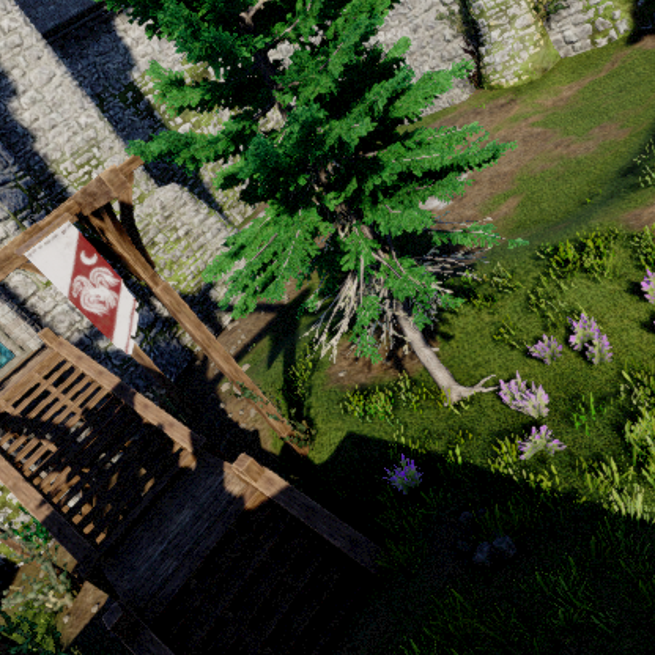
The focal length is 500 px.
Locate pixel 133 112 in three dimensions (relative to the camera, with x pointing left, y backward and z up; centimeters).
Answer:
(1098, -2927, 1195)

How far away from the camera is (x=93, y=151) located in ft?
66.6

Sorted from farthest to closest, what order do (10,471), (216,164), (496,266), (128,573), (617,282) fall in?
1. (216,164)
2. (496,266)
3. (10,471)
4. (617,282)
5. (128,573)

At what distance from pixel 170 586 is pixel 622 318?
9.49 metres

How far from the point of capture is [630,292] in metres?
10.0

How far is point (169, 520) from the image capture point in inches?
376

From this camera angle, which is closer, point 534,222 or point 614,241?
point 614,241

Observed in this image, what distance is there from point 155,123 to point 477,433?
2801cm

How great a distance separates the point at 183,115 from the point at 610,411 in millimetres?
29846

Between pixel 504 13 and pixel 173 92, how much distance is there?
20.4 metres

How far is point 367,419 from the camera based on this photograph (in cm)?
1025

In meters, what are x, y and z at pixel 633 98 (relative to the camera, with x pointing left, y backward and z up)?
(-10.72, -18.50, 7.93)

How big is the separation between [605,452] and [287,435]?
5786 mm

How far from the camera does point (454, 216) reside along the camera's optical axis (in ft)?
60.5

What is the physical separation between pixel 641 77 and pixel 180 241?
61.2ft

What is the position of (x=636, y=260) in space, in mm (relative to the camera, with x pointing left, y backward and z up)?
(-6288, -10480, 1310)

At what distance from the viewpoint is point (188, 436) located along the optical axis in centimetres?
1108

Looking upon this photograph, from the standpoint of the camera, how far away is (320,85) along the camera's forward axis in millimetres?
7110

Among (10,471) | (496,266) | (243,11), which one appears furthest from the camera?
(496,266)

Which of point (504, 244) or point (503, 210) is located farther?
point (503, 210)

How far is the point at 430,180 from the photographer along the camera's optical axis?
23.8ft

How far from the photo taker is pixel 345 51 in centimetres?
644

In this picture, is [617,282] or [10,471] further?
[10,471]
